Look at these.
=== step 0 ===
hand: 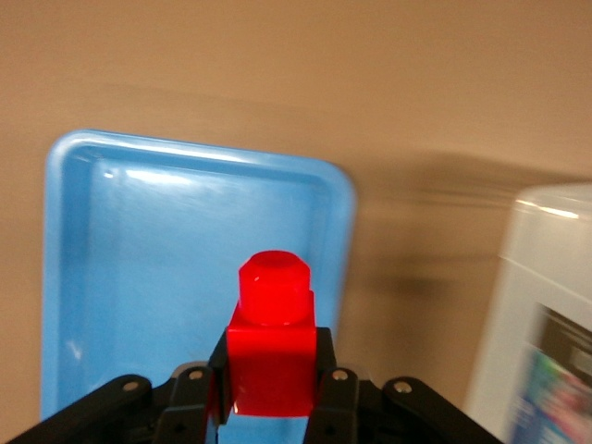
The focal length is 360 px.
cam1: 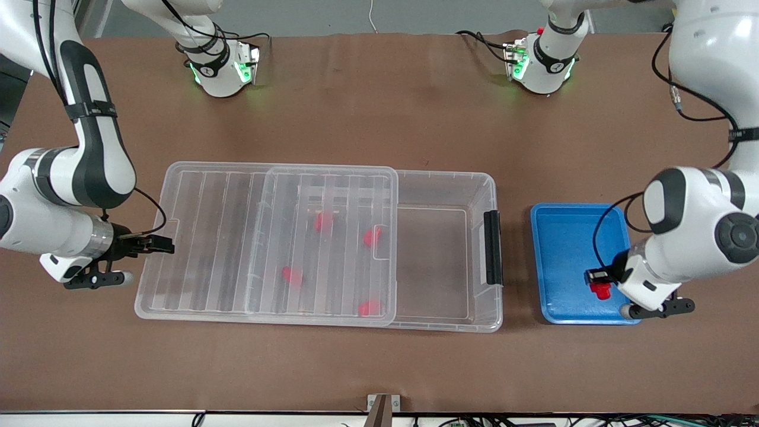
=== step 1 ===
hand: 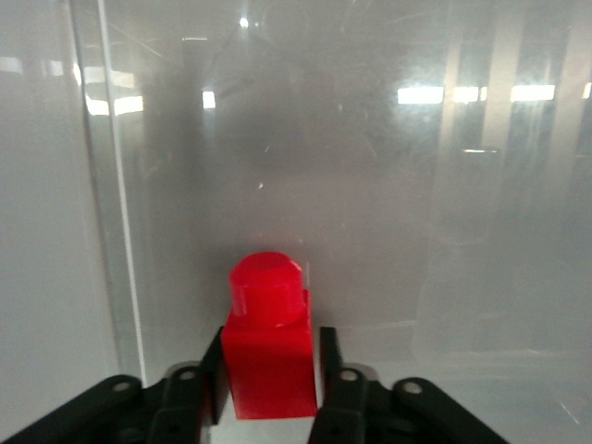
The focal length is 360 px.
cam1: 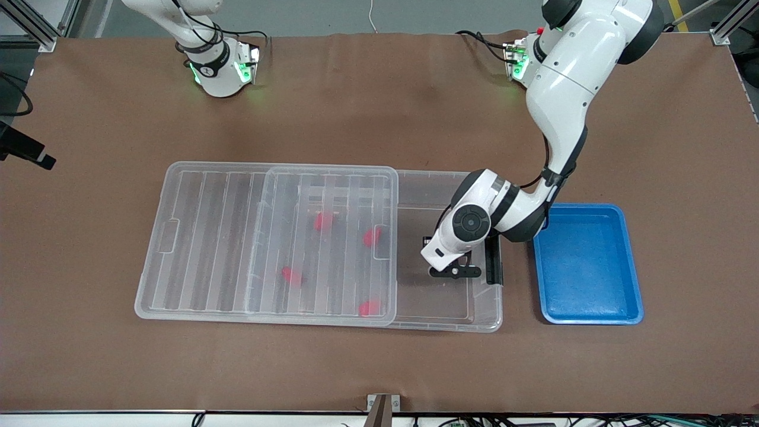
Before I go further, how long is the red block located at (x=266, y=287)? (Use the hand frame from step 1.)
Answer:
5.9cm
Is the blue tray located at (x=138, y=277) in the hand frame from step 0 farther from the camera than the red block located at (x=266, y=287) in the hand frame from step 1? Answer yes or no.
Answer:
yes
